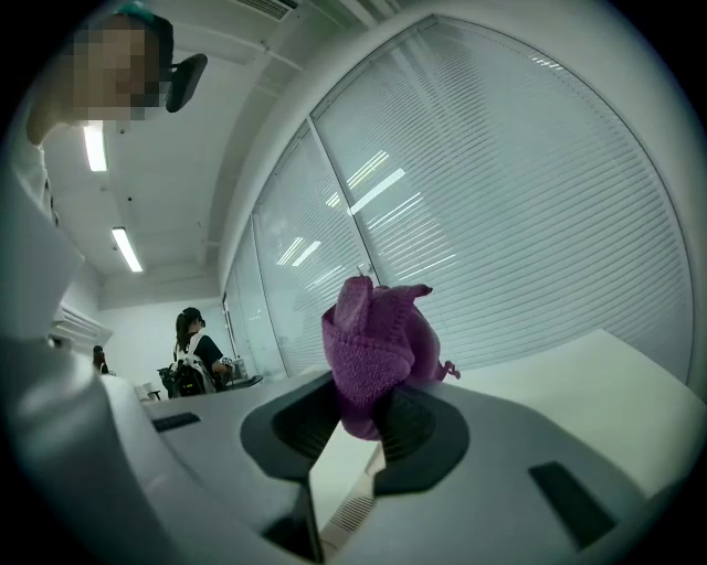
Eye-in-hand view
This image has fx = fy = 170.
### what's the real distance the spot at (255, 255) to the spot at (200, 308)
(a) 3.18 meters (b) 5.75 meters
(a) 3.18 meters

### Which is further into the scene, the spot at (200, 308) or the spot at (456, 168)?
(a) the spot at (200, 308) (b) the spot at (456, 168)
(a) the spot at (200, 308)

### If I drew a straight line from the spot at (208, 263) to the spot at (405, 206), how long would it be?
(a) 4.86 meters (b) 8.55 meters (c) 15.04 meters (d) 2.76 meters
(a) 4.86 meters

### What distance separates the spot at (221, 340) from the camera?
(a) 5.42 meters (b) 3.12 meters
(b) 3.12 meters

